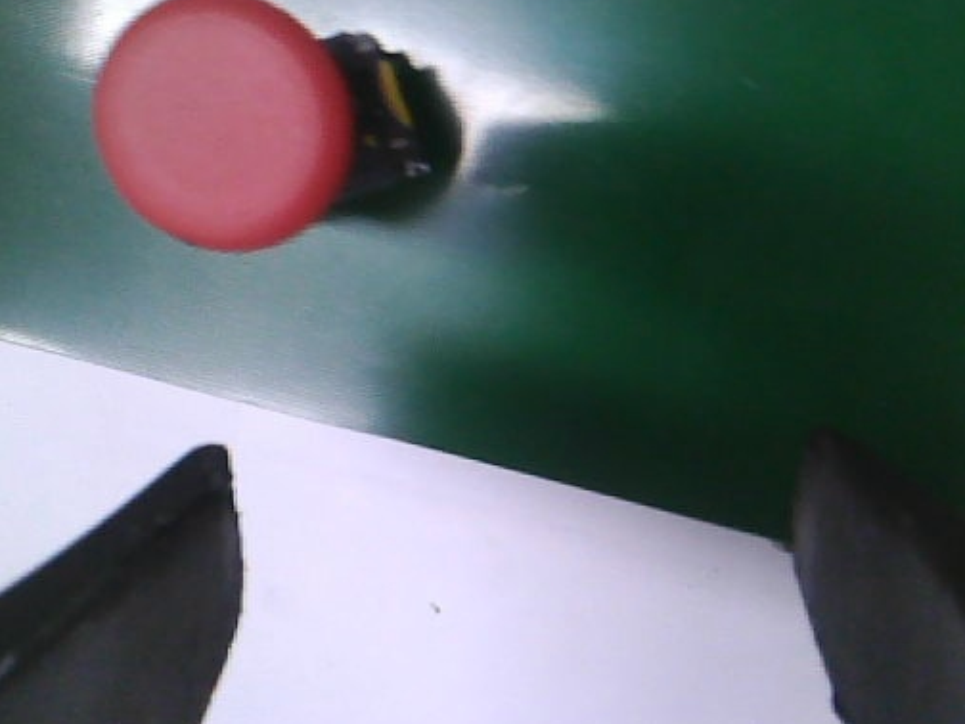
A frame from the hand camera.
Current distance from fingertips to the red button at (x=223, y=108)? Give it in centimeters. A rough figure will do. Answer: 7 centimeters
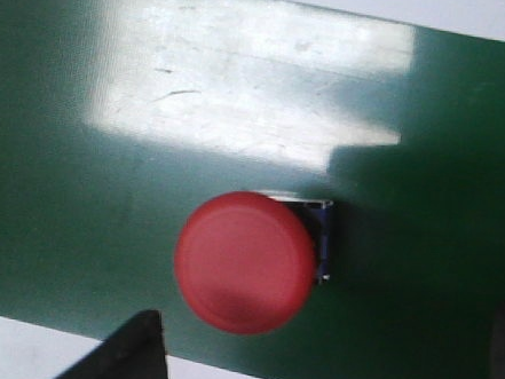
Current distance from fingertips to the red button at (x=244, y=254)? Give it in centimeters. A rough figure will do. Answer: 4 centimeters
